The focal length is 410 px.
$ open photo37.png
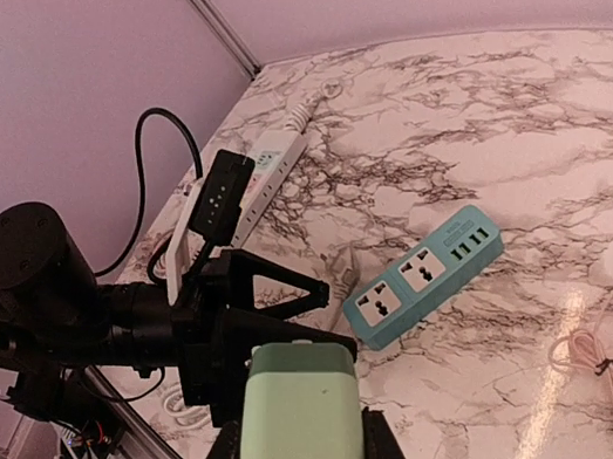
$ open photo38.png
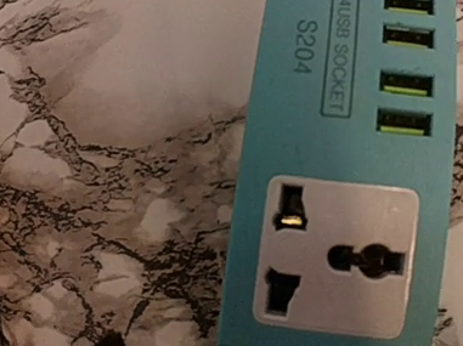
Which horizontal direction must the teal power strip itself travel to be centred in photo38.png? left
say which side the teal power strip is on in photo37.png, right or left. right
